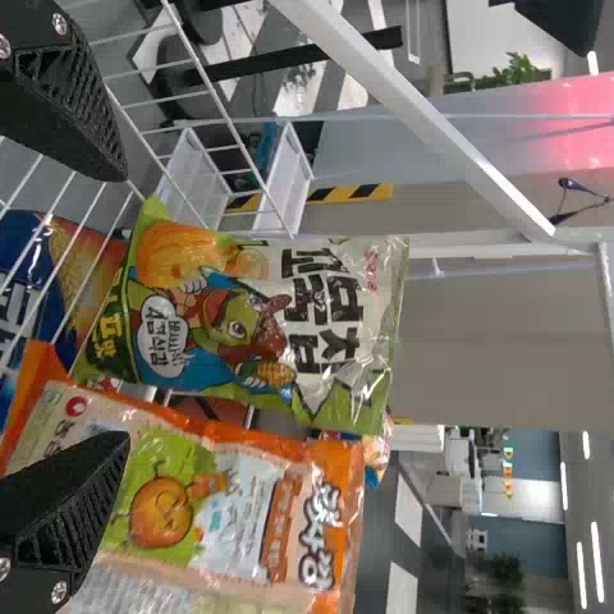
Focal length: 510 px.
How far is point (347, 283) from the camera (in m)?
0.361
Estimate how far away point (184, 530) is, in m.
0.261
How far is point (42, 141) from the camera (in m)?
0.135
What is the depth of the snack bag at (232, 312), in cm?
35.0
